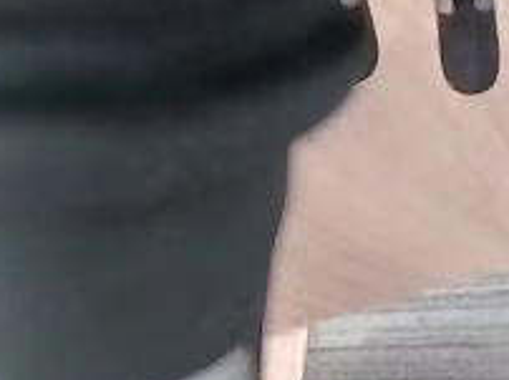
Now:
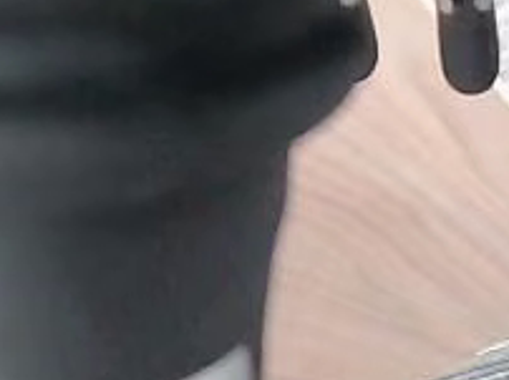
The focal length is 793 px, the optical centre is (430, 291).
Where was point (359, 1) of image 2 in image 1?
on the gripper
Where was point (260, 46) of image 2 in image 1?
on the gripper
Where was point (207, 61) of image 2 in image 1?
on the gripper
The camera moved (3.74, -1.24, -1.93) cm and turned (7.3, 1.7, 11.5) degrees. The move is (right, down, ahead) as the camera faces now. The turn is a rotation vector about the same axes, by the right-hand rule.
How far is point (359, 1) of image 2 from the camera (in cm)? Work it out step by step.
Same point in image 1: it moves with the camera, so can't triangulate
Depth ~ 7.1 cm
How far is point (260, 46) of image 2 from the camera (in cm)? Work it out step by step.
Same point in image 1: it moves with the camera, so can't triangulate
Depth ~ 6.2 cm
